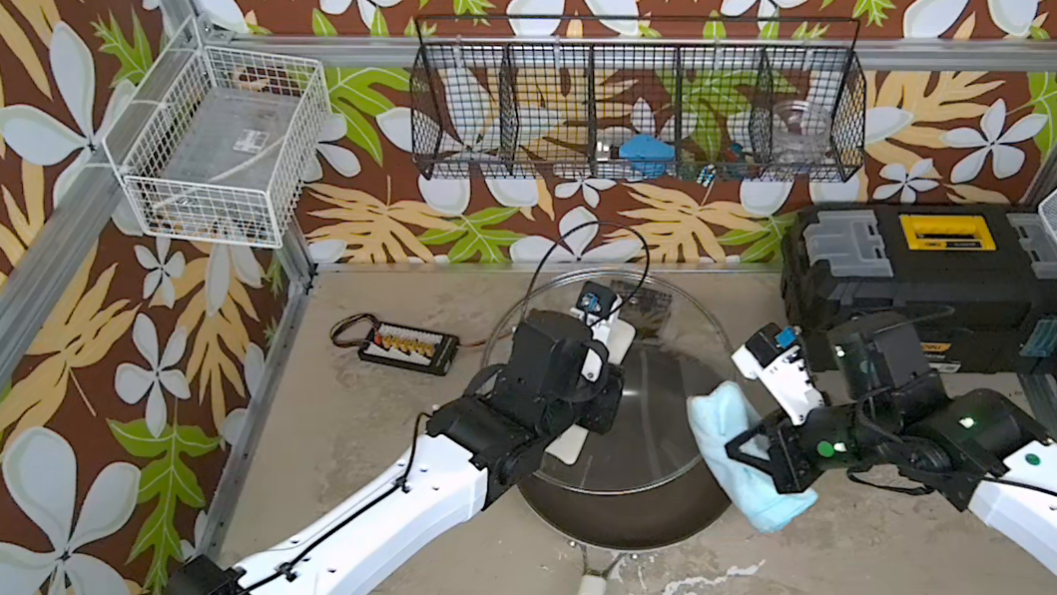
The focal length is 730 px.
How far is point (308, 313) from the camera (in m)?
1.185
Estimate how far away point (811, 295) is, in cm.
99.4
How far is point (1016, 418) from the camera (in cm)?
53.7
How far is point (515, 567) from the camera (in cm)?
91.1
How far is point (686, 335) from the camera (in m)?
1.129
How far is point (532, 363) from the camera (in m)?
0.610
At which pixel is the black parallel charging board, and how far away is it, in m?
(391, 343), 1.108 m
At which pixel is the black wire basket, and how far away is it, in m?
(596, 97), 0.991 m
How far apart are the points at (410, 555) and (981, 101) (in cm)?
96.7
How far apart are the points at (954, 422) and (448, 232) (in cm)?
90.2
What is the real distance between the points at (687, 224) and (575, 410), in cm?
59.0
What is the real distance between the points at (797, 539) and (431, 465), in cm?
55.6
